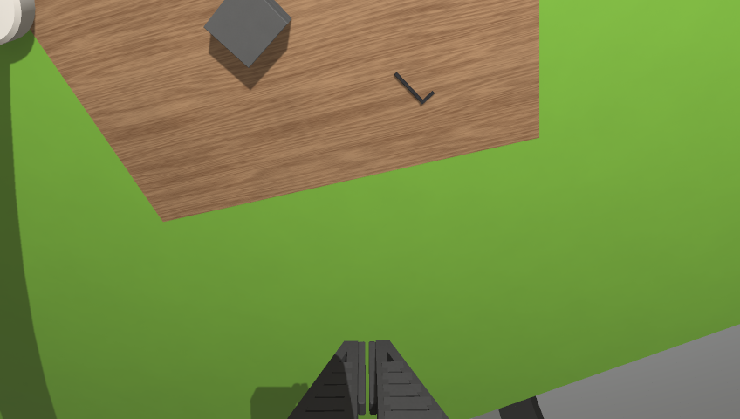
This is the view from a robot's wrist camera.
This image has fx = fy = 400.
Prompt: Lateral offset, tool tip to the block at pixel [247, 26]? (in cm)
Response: Roughly 9.5cm left.

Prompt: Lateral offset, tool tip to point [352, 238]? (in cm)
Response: Roughly 1.7cm left.

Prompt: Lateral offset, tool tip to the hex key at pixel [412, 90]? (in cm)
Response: Roughly 4.5cm right.

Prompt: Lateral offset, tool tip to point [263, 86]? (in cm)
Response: Roughly 9.5cm left.

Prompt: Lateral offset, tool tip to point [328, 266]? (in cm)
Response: Roughly 4.8cm left.

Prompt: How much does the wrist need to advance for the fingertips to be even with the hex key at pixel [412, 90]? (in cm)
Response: 29.9cm along the approach axis.

